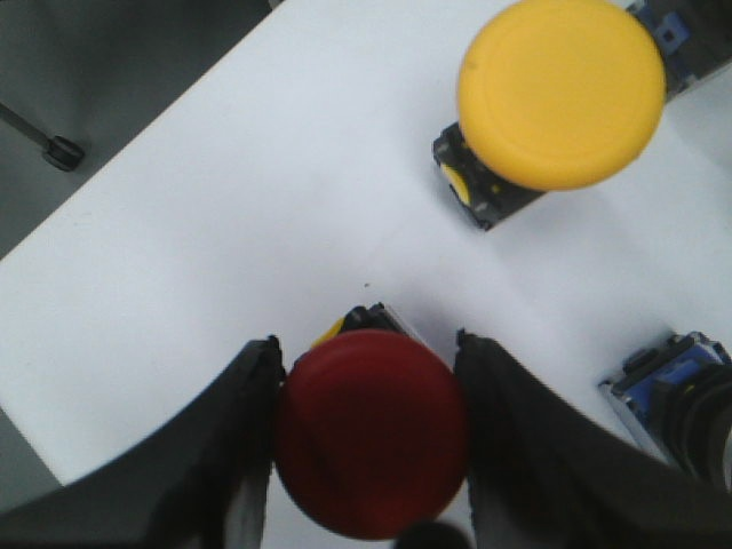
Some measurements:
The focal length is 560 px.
Check whether the distance from the camera to point 84,136 exceeds 200 cm. Yes or no?

No.

please estimate depth for point 581,228
(Unit: centimeters)

About 17.8 cm.

how far is it point 637,470 to point 157,494
(Unit: centimeters)

About 5.8 cm.

Give the depth of point 637,470 relative to the camera. (Unit: centimeters)

About 7.1 cm.

Of the two, point 127,106 and point 157,494, which is closest to the camera?

Point 157,494.

Depth estimate for point 698,307, please. (Unit: centimeters)

About 17.3 cm.

In the actual world, point 84,136 is how far from point 127,106? (Unit: centimeters)

About 9.4 cm.

What is the distance between the camera and point 549,70? (Unit: centimeters)

About 10.7 cm.

